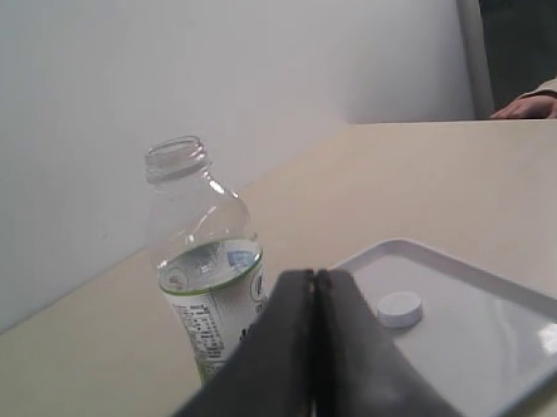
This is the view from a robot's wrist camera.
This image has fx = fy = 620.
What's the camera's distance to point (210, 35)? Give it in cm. 86.6 centimeters.
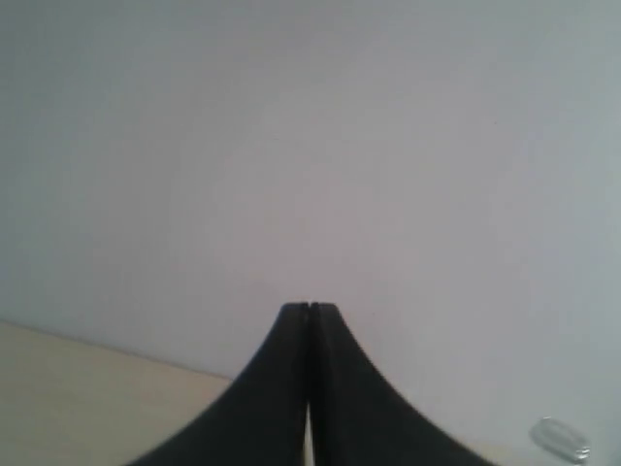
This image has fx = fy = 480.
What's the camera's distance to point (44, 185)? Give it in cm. 57.8 centimeters.
